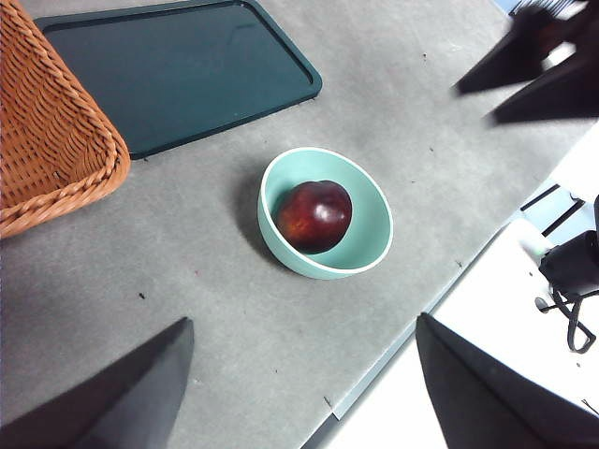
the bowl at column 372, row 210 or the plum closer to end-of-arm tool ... the plum
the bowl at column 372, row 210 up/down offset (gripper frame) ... down by 2.1 inches
